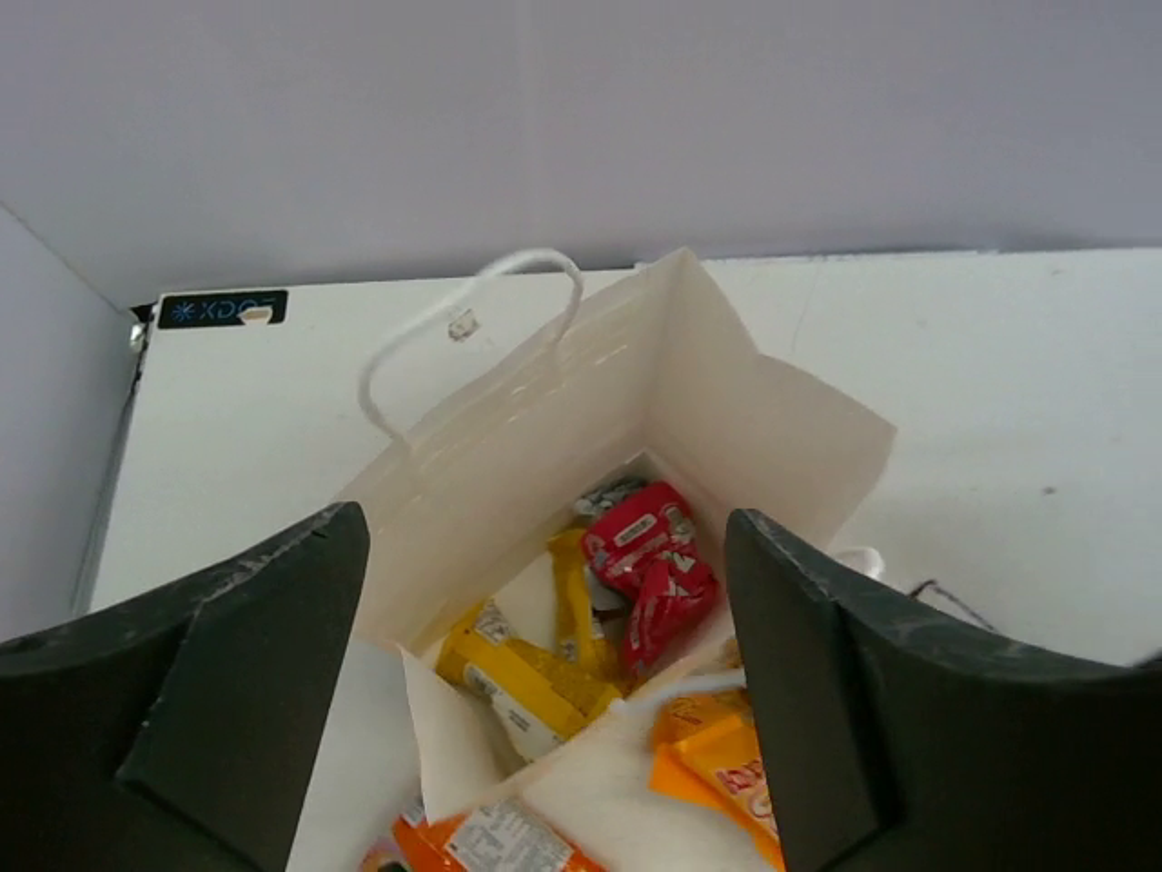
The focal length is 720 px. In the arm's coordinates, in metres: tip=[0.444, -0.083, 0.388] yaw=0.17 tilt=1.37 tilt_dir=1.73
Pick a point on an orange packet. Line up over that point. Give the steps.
Orange packet: pixel (502, 836)
Where the gripper would land: (548, 711)
Error right in the image ≈ -0.027 m
Error up in the image ≈ -0.066 m
Image right, in the arm's axes = (cos(yaw), sin(yaw)) = (cos(0.17), sin(0.17)) = (0.986, 0.169)
Image up, in the arm's axes = (-sin(yaw), cos(yaw)) = (-0.169, 0.986)
Move = error right × image right + error up × image up = -0.027 × (0.986, 0.169) + (-0.066) × (-0.169, 0.986) = (-0.015, -0.070) m
Goal = tip + move = (0.444, -0.083) + (-0.015, -0.070) = (0.429, -0.153) m
Distance to move = √((-0.015)² + (-0.070)²) = 0.072 m
Lined up before the move (within 0.02 m)? 0.072 ≥ 0.02, so no
